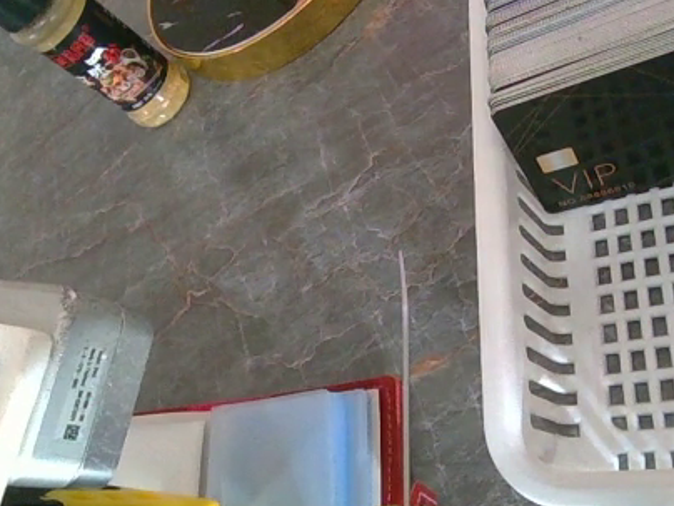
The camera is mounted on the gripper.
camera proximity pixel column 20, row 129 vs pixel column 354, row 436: Pixel column 354, row 436
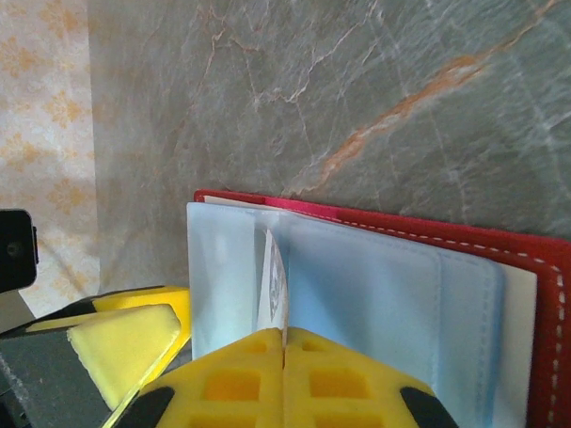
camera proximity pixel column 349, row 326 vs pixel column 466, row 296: Pixel column 466, row 296
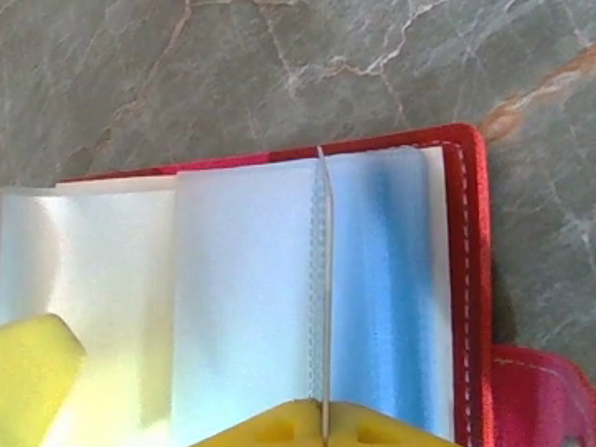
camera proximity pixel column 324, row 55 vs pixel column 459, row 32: Pixel column 459, row 32
